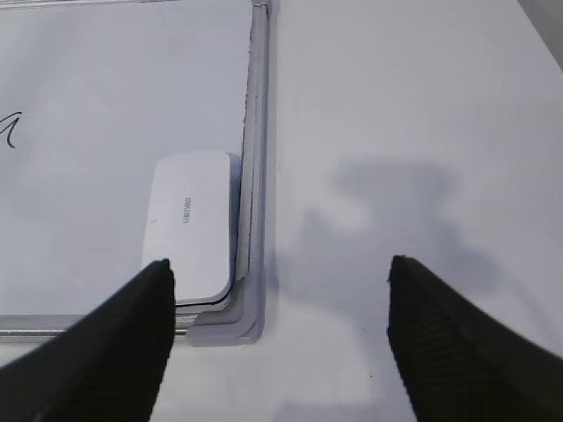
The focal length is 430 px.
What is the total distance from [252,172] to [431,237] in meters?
0.160

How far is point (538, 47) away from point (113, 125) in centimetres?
45.9

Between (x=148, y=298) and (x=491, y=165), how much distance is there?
1.192 feet

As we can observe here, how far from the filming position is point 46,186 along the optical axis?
0.389 metres

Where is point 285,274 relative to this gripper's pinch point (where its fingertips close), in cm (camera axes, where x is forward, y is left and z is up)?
(21.5, -0.3, -3.7)

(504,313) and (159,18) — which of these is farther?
(159,18)

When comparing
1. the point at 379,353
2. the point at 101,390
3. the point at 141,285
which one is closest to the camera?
the point at 101,390

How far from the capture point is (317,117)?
1.418 ft

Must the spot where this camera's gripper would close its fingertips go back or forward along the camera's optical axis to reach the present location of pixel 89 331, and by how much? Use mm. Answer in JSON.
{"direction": "back", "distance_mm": 38}

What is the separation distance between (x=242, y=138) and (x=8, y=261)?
0.716 ft

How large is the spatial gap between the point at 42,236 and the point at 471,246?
34.7 centimetres

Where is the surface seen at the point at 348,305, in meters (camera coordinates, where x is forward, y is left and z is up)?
(0.320, -0.048, -0.082)

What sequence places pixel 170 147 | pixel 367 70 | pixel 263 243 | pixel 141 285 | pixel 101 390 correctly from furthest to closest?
pixel 367 70 > pixel 170 147 > pixel 263 243 > pixel 141 285 > pixel 101 390

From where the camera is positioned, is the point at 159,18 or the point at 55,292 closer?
the point at 55,292

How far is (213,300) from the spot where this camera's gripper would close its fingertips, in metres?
0.188

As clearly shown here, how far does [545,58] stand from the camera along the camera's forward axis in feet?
1.527

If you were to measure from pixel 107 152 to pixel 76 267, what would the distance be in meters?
0.119

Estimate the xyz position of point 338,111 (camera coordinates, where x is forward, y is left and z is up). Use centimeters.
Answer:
(43.6, -5.5, 8.5)

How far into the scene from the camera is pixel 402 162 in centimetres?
39.4

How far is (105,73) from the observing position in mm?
477

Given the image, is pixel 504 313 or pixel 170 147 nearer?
pixel 504 313

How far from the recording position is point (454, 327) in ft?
0.269

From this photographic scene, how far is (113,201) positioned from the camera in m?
0.375

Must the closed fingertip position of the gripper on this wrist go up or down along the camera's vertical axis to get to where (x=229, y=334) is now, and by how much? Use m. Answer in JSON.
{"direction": "down", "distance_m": 0.070}

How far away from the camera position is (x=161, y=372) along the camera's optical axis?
10.9 centimetres

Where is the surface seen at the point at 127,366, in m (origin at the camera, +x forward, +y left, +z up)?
(0.089, 0.032, -0.035)

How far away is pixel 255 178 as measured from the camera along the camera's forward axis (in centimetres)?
38.1
